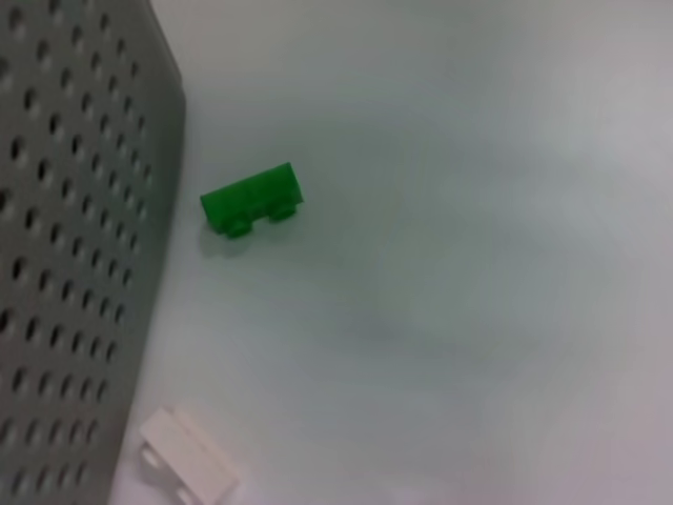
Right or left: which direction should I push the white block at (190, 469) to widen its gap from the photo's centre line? left
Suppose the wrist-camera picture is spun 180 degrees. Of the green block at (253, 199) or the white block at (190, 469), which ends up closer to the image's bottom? the green block
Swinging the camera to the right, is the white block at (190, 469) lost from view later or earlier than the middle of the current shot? earlier
